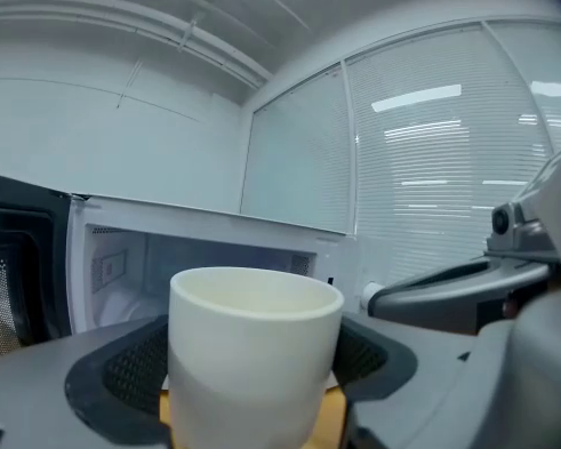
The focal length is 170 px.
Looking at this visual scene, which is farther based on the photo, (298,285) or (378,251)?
(378,251)

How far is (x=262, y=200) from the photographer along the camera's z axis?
157.4 centimetres

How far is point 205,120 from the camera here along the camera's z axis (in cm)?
172.2

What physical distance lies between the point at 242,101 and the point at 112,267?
2.59 meters

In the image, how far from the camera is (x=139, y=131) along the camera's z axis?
122.0cm

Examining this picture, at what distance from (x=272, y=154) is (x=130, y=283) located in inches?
59.73

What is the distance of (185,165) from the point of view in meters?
1.58

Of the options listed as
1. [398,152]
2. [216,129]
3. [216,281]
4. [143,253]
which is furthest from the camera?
[216,129]

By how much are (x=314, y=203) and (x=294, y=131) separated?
69.3cm

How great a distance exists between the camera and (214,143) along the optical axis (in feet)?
5.92

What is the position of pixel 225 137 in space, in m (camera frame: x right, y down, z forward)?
(-0.643, -1.077, 1.911)

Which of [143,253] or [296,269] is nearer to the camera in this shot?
[296,269]

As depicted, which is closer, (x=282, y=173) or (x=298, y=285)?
(x=298, y=285)

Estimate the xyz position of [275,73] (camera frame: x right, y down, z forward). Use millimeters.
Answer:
(14, -1751, 1649)

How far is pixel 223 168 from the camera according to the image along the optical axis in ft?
6.18

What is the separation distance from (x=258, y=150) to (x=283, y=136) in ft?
1.13

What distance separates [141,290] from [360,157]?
3.988 feet

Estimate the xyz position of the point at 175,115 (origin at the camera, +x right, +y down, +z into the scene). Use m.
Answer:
(-1.091, -1.204, 1.470)

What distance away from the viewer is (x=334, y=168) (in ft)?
3.69

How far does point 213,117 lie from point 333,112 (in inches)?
56.47

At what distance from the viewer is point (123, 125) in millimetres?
1098

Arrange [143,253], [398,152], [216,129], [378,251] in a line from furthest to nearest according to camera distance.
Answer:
[216,129]
[398,152]
[143,253]
[378,251]

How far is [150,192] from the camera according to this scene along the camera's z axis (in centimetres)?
132.7
